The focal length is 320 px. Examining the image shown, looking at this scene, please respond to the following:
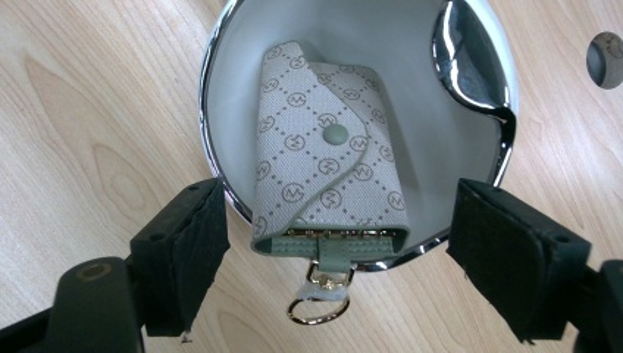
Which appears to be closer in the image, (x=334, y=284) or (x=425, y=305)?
(x=334, y=284)

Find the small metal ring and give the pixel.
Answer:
(319, 309)

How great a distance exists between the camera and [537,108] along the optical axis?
26.0 cm

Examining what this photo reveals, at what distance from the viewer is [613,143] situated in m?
0.282

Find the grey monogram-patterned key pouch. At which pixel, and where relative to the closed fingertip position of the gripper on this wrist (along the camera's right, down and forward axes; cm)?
(323,147), offset (-0.3, -1.8, 2.0)

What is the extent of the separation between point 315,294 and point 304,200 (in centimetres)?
4.0

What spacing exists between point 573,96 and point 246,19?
0.286m

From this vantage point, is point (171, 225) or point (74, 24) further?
point (74, 24)

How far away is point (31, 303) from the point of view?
17.7cm

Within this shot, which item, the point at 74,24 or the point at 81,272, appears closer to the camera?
the point at 81,272

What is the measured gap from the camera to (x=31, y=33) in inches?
6.83

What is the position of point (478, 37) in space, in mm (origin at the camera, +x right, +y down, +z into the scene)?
(56, -47, 107)

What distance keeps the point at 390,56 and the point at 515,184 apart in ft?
0.546

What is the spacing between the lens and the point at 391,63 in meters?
0.170

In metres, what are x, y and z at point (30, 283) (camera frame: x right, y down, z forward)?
(-0.156, 0.059, 0.176)

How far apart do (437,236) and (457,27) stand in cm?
8.1

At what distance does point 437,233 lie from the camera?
0.447ft

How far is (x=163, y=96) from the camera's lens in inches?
7.52

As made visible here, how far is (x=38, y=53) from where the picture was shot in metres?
0.175
